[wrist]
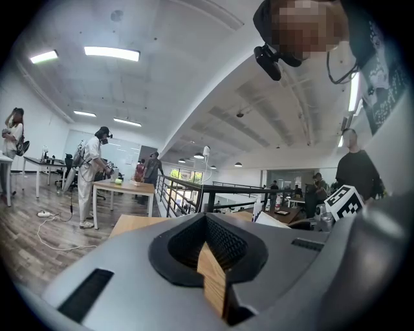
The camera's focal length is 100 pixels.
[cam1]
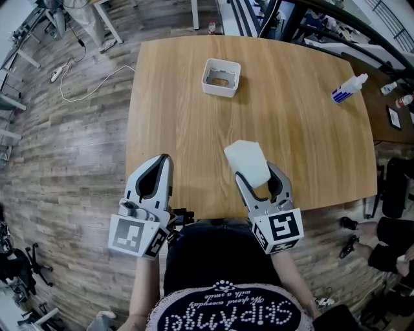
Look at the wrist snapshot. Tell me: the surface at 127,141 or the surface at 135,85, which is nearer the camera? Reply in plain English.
Of the surface at 127,141 and the surface at 135,85, the shallower in depth is the surface at 135,85.
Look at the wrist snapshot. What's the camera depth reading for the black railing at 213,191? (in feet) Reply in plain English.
Seen from the camera, the black railing at 213,191 lies at a depth of 3.4 ft.
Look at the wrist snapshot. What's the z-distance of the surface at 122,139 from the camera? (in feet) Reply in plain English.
The range from the camera to the surface at 122,139 is 12.6 ft.
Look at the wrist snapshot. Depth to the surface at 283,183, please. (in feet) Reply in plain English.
As far as I can tell, the surface at 283,183 is 17.0 ft from the camera.
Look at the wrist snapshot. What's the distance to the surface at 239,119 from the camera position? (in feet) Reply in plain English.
The distance from the camera to the surface at 239,119 is 12.1 ft.
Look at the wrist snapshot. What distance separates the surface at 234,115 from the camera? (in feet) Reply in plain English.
Looking through the camera, the surface at 234,115 is about 11.6 ft away.
